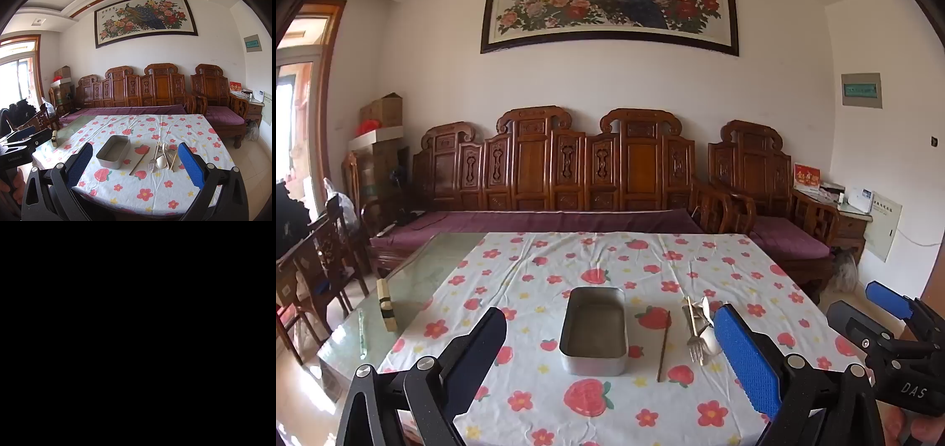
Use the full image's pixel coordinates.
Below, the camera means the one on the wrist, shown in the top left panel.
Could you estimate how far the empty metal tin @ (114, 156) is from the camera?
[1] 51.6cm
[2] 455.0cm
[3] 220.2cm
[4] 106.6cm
1
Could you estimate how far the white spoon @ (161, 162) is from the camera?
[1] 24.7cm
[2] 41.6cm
2
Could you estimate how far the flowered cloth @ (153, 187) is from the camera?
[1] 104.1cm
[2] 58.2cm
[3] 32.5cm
3
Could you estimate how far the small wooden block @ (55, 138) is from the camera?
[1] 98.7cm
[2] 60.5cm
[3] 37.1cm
2
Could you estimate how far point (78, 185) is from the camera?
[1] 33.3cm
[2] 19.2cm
1
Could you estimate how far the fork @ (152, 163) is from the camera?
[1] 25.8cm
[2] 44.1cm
2
